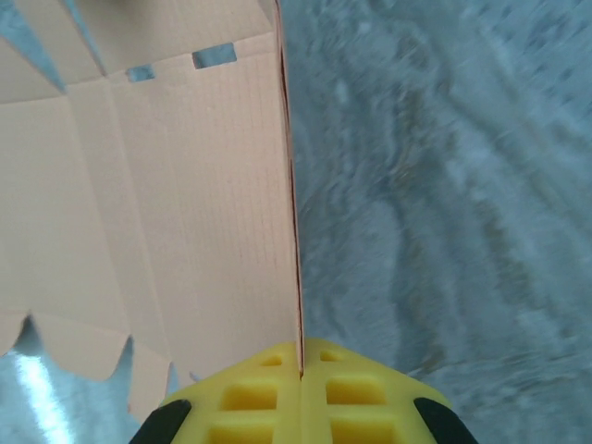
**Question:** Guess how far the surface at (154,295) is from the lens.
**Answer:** 166 millimetres, roughly.

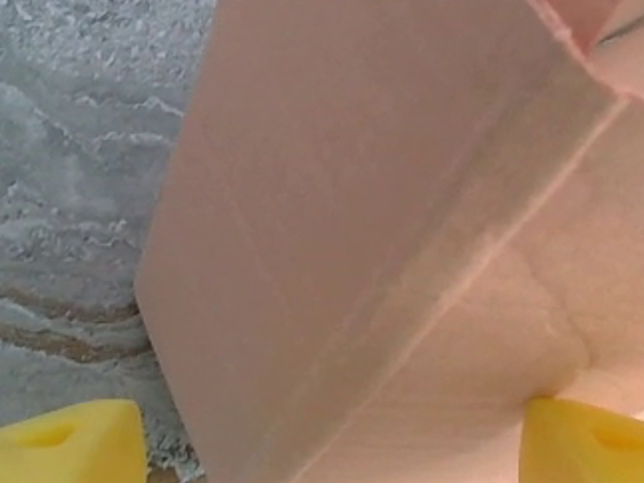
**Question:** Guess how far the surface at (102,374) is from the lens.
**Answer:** 134 millimetres, roughly.

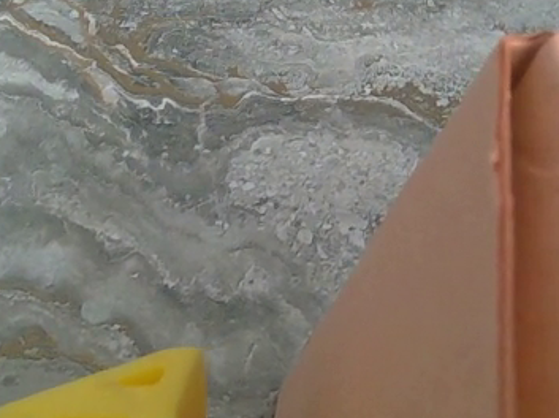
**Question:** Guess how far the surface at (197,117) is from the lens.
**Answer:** 164 millimetres, roughly.

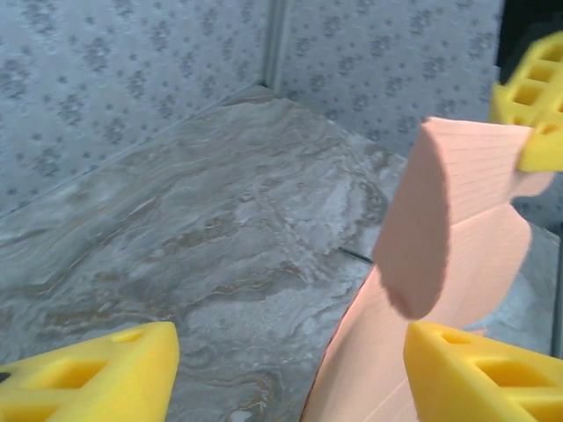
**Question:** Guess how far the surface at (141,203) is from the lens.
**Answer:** 528 millimetres, roughly.

